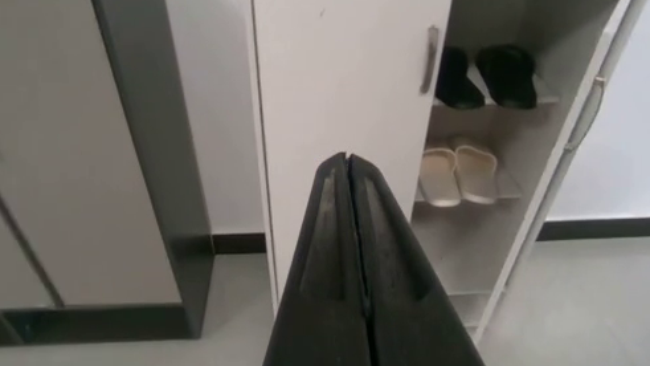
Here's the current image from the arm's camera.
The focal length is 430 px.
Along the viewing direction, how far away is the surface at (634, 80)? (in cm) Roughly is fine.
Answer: About 99 cm.
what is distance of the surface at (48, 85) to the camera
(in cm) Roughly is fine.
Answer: About 58 cm.
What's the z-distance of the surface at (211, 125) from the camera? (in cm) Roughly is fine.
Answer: About 95 cm.
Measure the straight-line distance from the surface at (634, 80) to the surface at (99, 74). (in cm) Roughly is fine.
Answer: About 106 cm.
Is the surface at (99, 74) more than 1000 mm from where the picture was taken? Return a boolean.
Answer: False
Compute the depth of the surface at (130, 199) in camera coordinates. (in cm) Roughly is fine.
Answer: About 71 cm.
